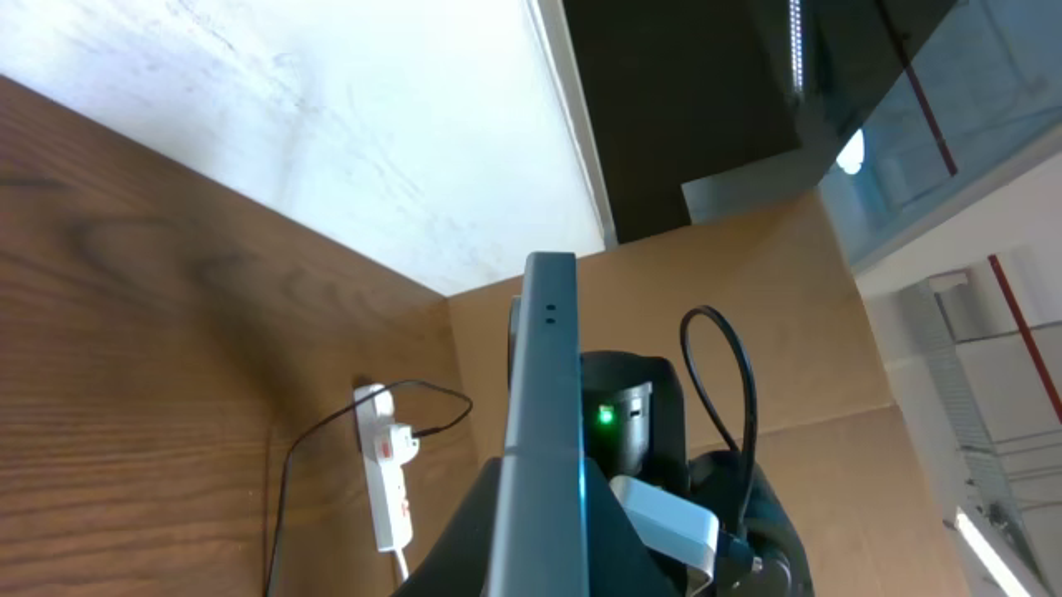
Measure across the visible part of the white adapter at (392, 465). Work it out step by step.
Actual size: about 19.3 cm
Opposite edges: (381, 394), (406, 544)
Size in pixels = sqrt((406 - 381)^2 + (544 - 394)^2) = 152 px
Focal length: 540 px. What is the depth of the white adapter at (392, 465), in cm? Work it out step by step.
Depth = focal length * actual size / size in pixels = 540 * 19.3 / 152 = 68.6 cm
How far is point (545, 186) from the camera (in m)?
0.746
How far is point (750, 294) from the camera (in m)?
0.986
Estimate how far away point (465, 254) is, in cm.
93.4
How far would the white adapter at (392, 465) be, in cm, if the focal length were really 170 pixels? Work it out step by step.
Depth = focal length * actual size / size in pixels = 170 * 19.3 / 152 = 21.6 cm
